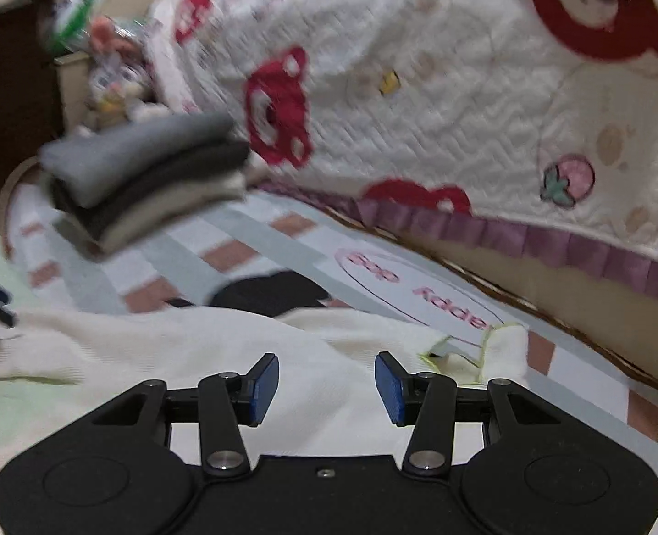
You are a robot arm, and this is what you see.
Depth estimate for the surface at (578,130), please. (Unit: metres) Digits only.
0.314

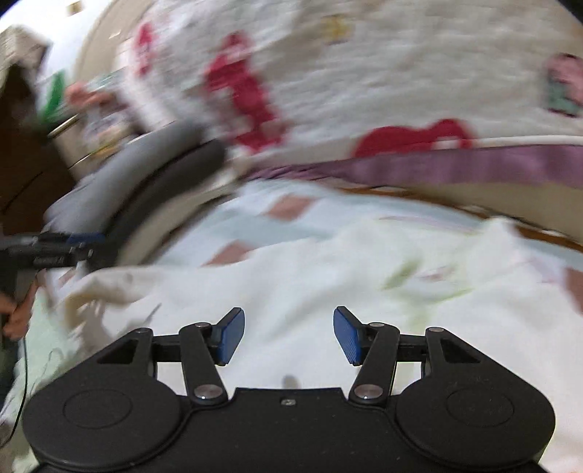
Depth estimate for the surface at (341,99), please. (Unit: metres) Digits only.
0.343

